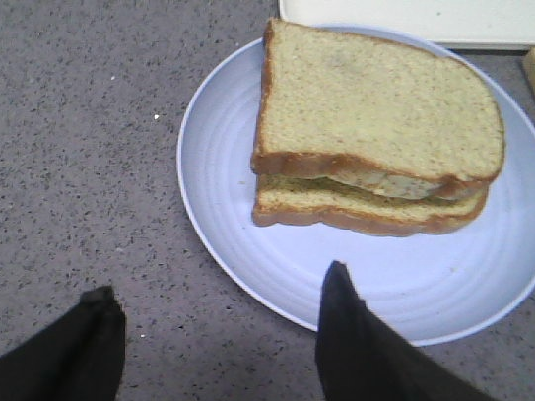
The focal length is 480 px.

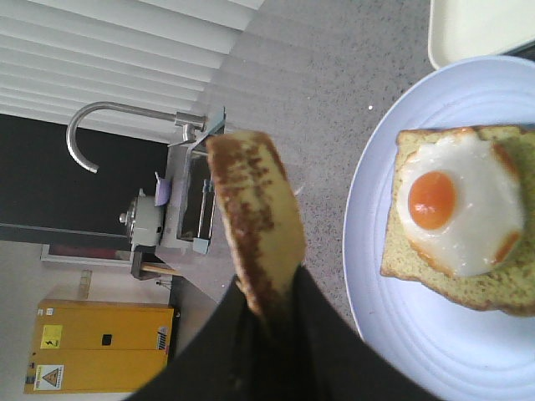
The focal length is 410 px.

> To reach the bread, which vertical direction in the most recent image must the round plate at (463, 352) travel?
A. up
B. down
A. up
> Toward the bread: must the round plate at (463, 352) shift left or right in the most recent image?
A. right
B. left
B. left
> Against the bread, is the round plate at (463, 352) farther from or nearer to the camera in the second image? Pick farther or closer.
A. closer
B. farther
B. farther
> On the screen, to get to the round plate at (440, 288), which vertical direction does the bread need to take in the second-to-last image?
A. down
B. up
A. down
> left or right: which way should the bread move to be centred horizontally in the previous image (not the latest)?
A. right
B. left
B. left
